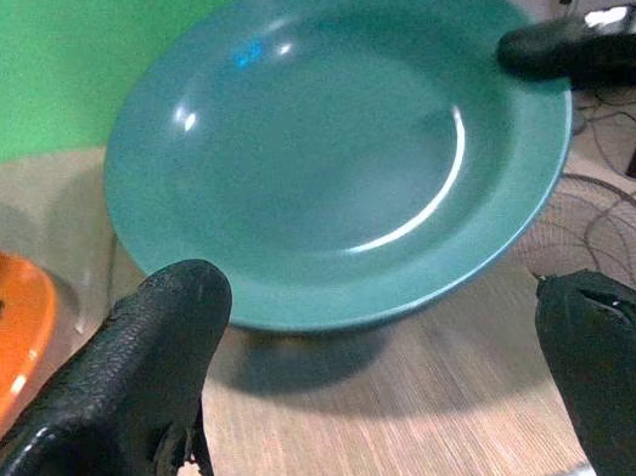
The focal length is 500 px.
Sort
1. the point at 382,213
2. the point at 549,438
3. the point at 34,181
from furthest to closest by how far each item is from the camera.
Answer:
1. the point at 34,181
2. the point at 382,213
3. the point at 549,438

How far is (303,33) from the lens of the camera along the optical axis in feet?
0.98

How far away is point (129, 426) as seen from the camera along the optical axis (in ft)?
0.21

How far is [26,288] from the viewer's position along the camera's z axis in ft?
0.85

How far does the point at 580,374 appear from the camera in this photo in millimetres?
82

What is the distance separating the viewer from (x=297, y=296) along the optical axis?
7.95 inches

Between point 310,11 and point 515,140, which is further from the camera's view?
point 310,11

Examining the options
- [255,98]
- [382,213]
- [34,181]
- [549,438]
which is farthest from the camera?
[34,181]

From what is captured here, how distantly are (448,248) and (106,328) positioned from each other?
0.15m

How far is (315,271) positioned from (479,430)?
95mm

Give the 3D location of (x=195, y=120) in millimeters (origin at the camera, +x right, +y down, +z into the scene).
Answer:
(-71, -68, 293)

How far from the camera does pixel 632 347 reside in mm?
69

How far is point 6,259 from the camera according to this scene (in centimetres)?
27.9

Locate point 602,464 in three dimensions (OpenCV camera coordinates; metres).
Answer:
(0.046, 0.036, 0.076)

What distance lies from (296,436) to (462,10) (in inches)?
8.84

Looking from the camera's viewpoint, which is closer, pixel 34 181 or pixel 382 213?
pixel 382 213

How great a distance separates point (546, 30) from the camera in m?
0.22

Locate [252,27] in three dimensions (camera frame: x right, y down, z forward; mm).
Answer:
(-40, -128, 305)

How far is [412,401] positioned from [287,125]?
162mm

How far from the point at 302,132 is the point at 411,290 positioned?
5.00 inches

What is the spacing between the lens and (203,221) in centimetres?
25.2

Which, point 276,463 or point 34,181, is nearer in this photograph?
point 276,463

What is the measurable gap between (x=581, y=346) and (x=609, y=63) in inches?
7.05
